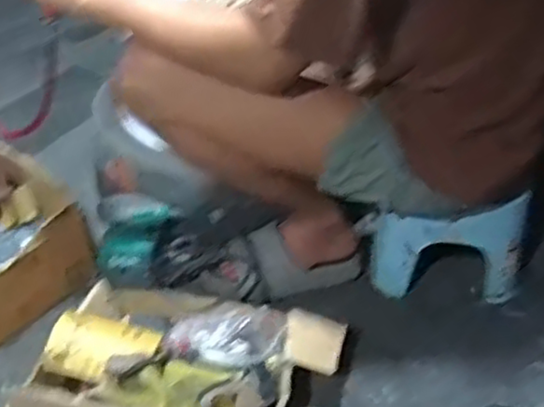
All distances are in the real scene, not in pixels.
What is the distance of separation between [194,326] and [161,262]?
19.5 cm

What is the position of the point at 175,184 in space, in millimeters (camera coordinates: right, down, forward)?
(-159, -31, 1123)

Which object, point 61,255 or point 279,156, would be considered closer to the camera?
point 279,156

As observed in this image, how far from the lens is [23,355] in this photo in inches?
42.40

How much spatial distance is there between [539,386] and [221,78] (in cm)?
64.7

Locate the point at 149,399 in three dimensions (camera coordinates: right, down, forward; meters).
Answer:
(-0.149, 0.239, 0.836)

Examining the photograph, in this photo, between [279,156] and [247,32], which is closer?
[247,32]

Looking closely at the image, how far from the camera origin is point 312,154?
944 mm

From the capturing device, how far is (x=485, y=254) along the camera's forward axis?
1.09 meters

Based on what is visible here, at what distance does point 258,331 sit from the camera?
0.99m

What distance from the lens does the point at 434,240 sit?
43.36 inches

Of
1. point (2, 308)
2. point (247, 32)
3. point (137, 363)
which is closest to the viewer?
point (247, 32)

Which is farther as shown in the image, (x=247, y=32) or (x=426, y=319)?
(x=426, y=319)

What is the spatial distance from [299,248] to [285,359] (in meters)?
0.22

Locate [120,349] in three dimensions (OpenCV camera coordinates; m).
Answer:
(-0.201, 0.195, 0.908)

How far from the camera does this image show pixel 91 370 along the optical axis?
0.91m

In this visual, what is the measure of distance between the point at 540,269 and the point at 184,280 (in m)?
0.58

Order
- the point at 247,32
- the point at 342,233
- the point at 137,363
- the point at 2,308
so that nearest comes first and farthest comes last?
1. the point at 247,32
2. the point at 137,363
3. the point at 2,308
4. the point at 342,233

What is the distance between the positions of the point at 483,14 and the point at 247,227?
19.33 inches

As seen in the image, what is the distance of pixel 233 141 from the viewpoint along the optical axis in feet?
3.10

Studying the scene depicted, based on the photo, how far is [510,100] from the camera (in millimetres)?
1096

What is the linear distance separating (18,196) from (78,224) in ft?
0.66

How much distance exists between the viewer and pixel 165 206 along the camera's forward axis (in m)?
1.14
